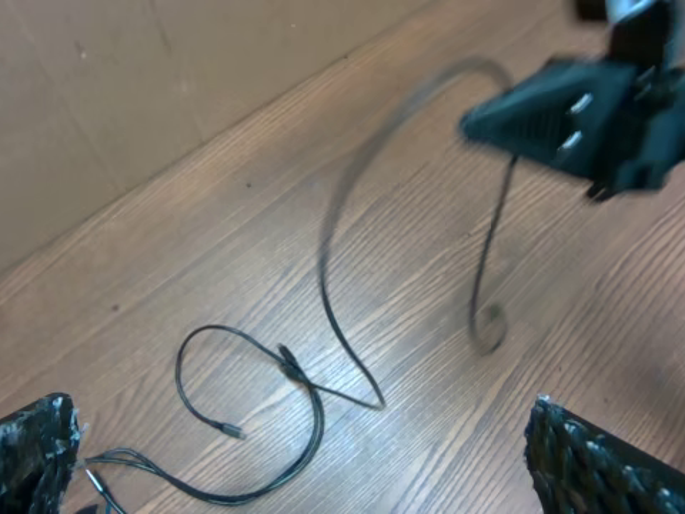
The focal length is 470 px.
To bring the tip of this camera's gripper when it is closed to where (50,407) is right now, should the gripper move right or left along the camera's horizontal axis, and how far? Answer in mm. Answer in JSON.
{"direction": "left", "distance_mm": 46}

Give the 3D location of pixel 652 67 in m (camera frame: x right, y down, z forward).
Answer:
(0.168, -0.103, 0.262)

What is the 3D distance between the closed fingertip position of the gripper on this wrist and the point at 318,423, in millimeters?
475

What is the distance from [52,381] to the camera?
1.806 ft

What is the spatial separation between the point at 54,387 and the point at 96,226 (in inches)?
9.15

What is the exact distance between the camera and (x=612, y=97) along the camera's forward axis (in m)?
0.270

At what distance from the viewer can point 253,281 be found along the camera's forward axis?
0.622 metres

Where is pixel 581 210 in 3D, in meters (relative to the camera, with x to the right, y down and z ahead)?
(0.343, -0.067, 0.691)

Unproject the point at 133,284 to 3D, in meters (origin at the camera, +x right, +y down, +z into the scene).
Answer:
(-0.286, 0.038, 0.613)

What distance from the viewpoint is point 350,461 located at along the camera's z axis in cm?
52.5

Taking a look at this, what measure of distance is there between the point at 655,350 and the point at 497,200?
0.274 meters

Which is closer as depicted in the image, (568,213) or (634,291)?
(634,291)

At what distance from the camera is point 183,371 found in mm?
563

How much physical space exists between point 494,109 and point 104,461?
0.538 meters

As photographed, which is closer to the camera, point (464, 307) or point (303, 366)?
point (303, 366)

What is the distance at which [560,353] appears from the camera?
0.592 metres

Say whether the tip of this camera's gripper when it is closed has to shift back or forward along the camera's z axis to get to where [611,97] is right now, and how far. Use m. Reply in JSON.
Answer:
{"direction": "forward", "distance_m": 0.175}

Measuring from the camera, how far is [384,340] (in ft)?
1.939

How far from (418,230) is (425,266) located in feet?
0.185

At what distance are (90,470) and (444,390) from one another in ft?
1.386

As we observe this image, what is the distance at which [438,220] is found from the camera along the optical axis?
675 millimetres

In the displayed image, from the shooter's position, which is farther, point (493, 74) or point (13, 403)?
point (493, 74)

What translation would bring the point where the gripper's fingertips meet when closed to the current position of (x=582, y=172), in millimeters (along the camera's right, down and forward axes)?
(151, -85, 192)

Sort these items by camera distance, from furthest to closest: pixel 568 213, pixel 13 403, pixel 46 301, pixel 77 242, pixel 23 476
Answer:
pixel 568 213 → pixel 77 242 → pixel 46 301 → pixel 13 403 → pixel 23 476

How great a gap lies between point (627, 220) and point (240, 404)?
0.590 m

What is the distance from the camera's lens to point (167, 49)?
57.2cm

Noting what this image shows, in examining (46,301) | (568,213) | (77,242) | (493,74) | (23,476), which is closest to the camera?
(23,476)
